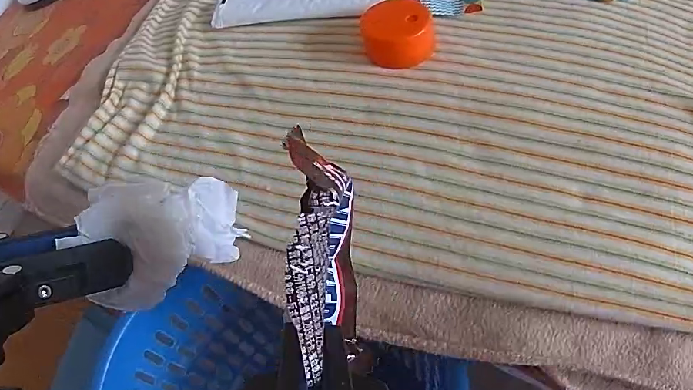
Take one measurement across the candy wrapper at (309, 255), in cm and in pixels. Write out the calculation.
True size ≈ 1.7 cm
Edges: (286, 256), (349, 255)
Size in pixels = √((349 − 286)² + (256 − 255)²) = 63 px
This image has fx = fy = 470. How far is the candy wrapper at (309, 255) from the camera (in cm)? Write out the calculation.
Depth = focal length × true size ÷ size in pixels = 470 × 1.7 ÷ 63 = 12.7 cm
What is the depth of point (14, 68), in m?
0.509
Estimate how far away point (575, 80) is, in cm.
23.3
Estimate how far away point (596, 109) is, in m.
0.219
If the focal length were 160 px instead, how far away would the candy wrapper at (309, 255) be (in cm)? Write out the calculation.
Depth = focal length × true size ÷ size in pixels = 160 × 1.7 ÷ 63 = 4.3 cm
